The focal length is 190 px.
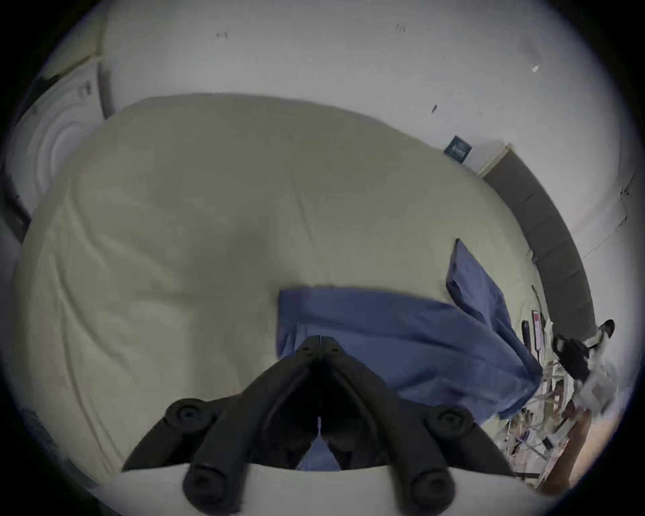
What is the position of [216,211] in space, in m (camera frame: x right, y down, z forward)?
(-0.139, -0.062, 0.220)

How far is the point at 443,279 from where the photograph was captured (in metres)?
0.30

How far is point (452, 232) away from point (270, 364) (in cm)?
44.4

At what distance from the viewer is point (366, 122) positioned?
570mm

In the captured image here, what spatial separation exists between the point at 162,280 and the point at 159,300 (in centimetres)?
2.3

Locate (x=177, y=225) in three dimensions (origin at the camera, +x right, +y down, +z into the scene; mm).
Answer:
(-185, -43, 194)

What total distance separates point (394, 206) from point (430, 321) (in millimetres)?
218

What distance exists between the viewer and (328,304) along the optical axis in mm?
211

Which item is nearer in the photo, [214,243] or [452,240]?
[214,243]

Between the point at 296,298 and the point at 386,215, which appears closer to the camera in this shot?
the point at 296,298

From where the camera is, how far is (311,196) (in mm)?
283

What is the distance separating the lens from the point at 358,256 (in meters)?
0.26

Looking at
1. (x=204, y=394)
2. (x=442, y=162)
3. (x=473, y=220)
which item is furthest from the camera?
(x=442, y=162)

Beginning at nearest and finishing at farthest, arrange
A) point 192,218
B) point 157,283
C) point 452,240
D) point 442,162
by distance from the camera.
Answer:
point 157,283
point 192,218
point 452,240
point 442,162

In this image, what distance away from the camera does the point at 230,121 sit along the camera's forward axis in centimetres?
33.8

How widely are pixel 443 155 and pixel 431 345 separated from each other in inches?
35.61

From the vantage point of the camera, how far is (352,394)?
61mm

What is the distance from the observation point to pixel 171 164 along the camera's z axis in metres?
0.23

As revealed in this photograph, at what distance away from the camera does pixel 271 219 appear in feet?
0.79

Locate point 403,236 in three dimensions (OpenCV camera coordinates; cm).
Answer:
(13.8, -3.9, 30.9)

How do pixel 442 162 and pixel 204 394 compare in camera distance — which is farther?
pixel 442 162

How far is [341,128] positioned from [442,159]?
524mm

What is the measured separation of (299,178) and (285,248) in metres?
0.14
